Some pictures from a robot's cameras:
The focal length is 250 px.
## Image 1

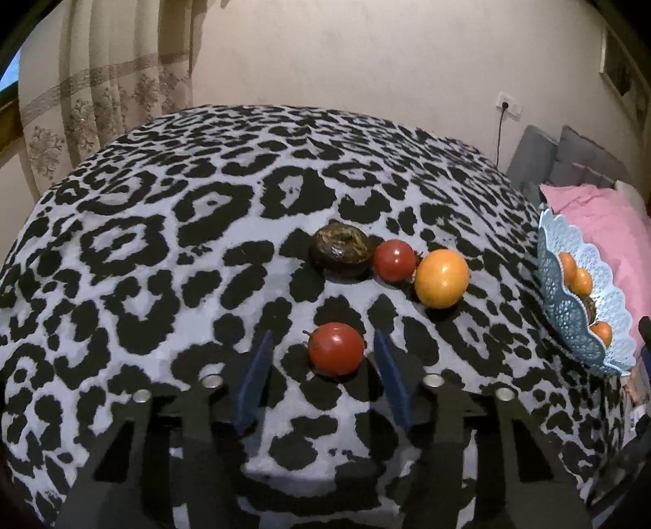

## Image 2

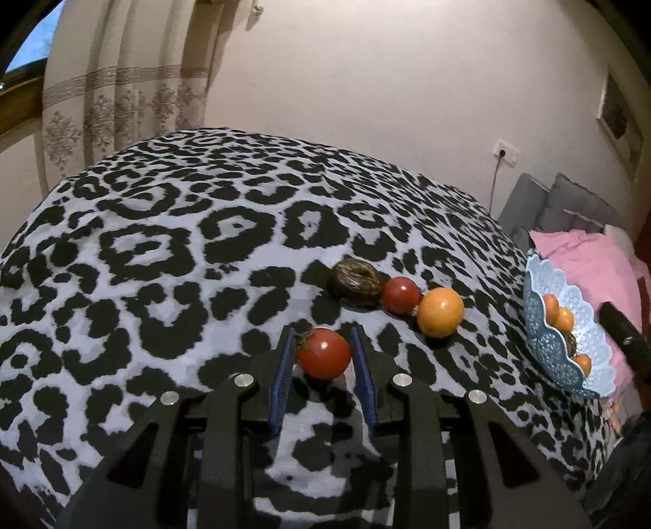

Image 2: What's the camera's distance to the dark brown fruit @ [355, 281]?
approximately 0.177 metres
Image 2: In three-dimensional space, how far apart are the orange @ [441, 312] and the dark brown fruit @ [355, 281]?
approximately 0.067 metres
